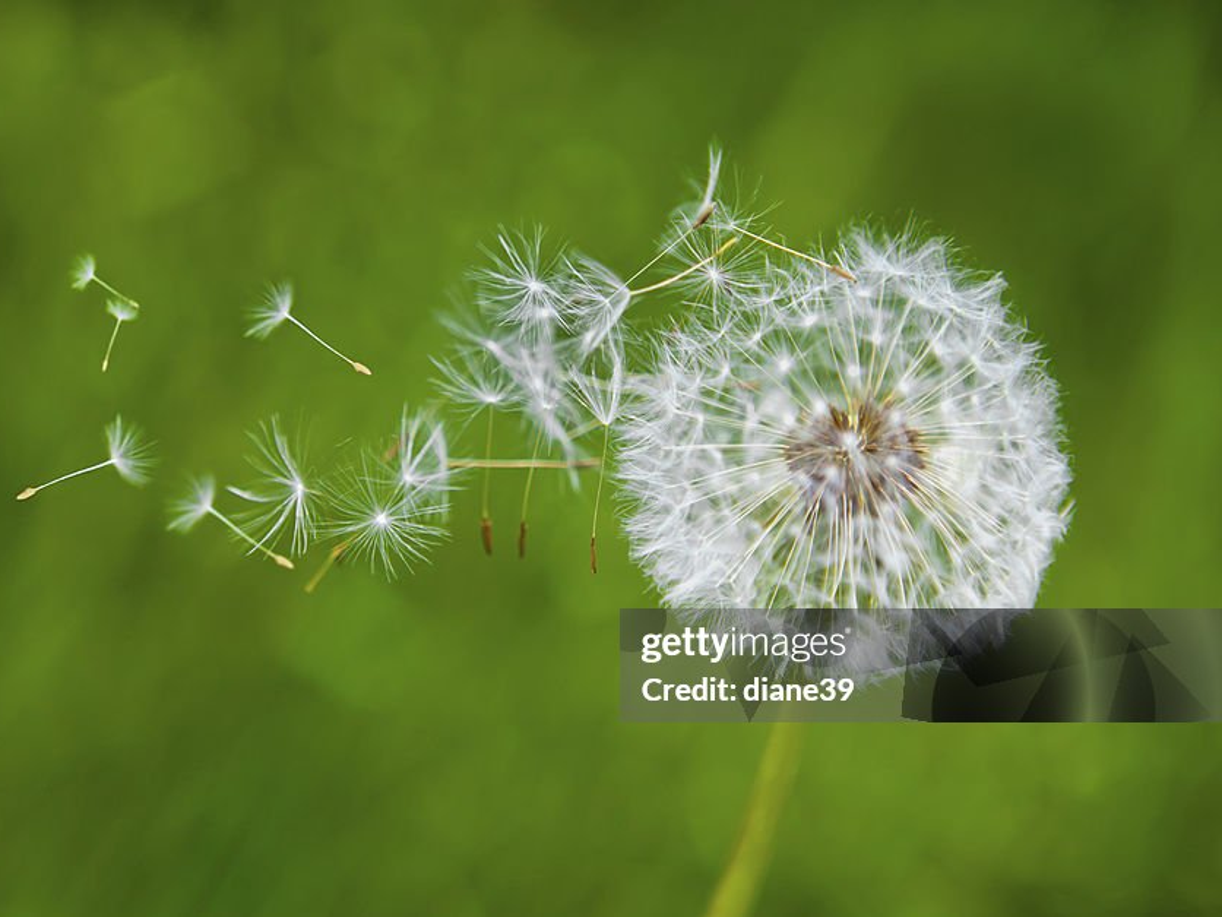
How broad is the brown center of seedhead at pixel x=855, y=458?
13 mm
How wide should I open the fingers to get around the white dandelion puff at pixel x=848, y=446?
42 mm
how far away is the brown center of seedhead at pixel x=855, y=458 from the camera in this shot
101 mm
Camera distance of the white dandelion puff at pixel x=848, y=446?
101 mm
